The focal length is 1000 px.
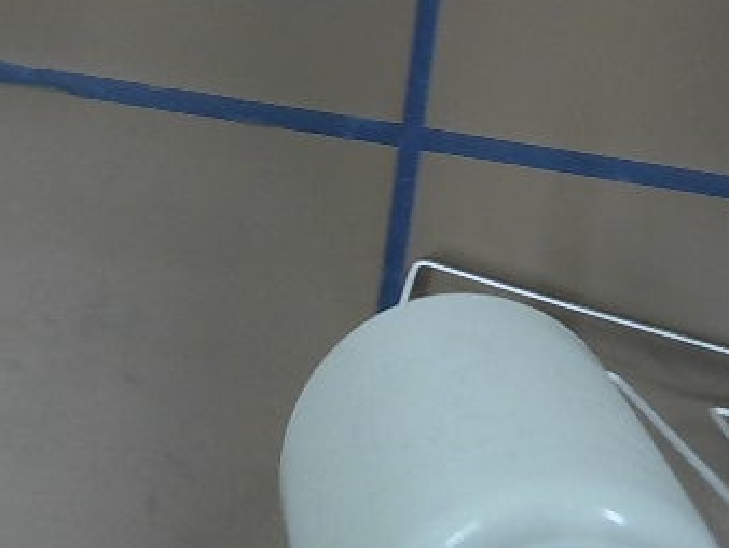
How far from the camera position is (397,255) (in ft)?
1.445

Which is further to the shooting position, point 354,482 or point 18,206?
point 18,206

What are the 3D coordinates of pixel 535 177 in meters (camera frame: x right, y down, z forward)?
(0.075, -0.042, 0.433)

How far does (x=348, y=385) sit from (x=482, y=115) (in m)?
0.275

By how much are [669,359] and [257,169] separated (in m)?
0.200

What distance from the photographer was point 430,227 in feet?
1.438

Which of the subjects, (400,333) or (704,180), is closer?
(400,333)

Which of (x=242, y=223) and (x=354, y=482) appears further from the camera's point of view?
(x=242, y=223)

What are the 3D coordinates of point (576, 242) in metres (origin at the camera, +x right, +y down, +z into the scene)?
(0.093, -0.014, 0.435)

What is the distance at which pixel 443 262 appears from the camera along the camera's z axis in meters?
0.439

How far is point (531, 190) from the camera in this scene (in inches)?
17.09

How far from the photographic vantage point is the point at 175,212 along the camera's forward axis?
0.444 metres

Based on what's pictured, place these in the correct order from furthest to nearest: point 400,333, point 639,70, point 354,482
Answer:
point 639,70 → point 400,333 → point 354,482

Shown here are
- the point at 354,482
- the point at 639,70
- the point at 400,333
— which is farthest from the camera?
the point at 639,70

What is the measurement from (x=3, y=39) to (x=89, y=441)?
0.177 m

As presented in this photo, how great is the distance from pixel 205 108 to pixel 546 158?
5.86 inches

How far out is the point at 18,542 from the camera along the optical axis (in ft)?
1.520

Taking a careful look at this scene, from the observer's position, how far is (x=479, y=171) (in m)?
0.435

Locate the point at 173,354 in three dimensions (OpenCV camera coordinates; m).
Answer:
(-0.083, 0.036, 0.451)

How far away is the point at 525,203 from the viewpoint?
1.426 ft

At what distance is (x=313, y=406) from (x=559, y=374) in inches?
1.84

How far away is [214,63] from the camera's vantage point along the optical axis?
0.437 metres

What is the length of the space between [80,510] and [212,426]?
0.230 feet
